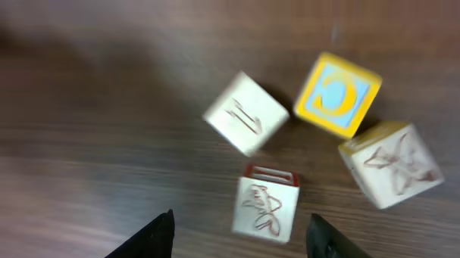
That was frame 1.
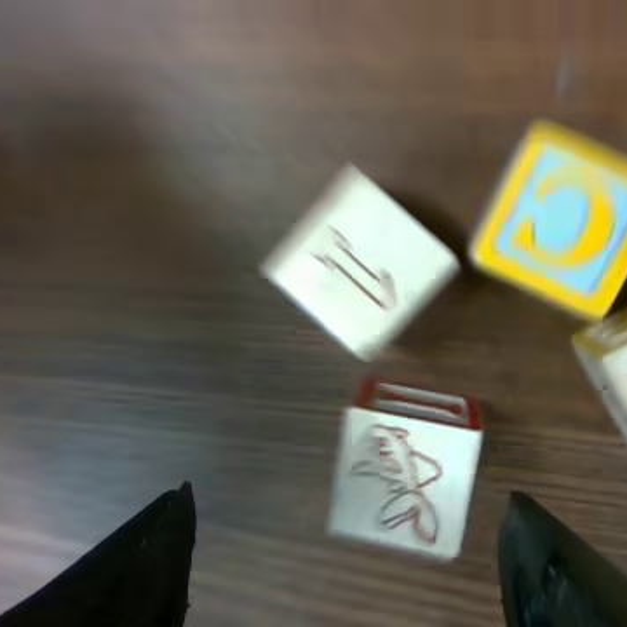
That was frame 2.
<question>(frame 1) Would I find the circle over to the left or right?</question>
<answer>right</answer>
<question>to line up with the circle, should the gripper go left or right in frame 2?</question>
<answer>right</answer>
